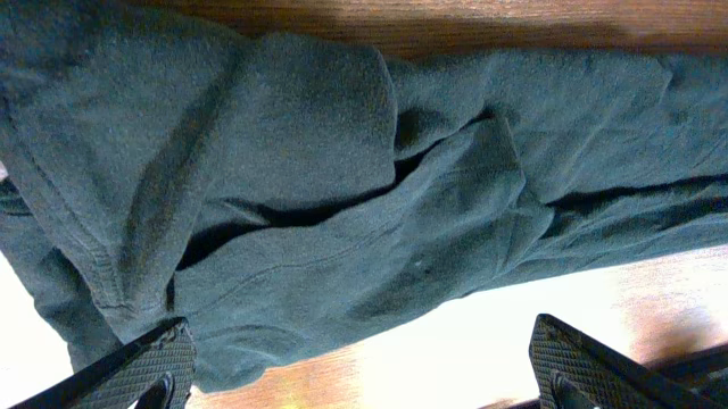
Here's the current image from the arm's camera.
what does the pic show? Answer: A dark, rumpled piece of cloth lies across a brown surface, with a gripper's two ridged fingers at the bottom of the frame.
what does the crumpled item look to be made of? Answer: It looks like soft woven or knit fabric.
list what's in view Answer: A crumpled dark blue-grey cloth item, a brown wood-look surface with bright glare, and two dark ridged gripper fingers.
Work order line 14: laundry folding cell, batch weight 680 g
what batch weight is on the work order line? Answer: The batch weight is 680 g.
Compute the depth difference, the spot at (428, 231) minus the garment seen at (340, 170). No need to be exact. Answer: around 4 cm
